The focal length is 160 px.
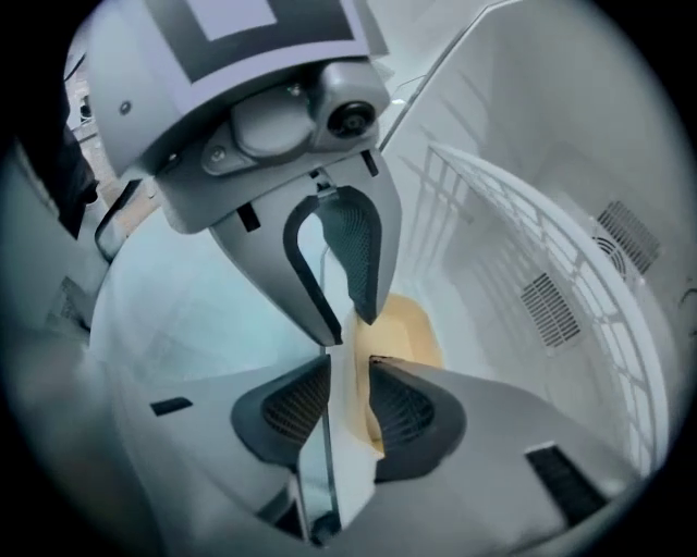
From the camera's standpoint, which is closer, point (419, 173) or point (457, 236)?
point (419, 173)

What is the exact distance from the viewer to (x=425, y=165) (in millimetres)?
167

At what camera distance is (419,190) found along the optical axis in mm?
193

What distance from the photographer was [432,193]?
0.640ft

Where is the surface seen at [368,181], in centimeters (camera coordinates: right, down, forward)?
(1.2, -6.2, 9.8)

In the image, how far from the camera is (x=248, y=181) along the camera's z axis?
0.061 metres

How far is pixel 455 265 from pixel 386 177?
244 mm

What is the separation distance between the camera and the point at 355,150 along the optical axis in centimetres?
8.7

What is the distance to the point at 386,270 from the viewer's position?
11.9 cm

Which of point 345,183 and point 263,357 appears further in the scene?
point 263,357

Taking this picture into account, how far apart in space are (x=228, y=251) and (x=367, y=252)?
0.083 m

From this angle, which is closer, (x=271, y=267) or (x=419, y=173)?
(x=271, y=267)

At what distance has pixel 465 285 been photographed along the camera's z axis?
0.251m

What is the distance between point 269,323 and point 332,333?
14.5 centimetres

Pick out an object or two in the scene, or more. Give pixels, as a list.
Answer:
- container (410, 325)

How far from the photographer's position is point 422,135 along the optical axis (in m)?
0.140

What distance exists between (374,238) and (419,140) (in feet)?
0.478

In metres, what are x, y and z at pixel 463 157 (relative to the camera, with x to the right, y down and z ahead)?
(0.097, -0.102, 0.105)
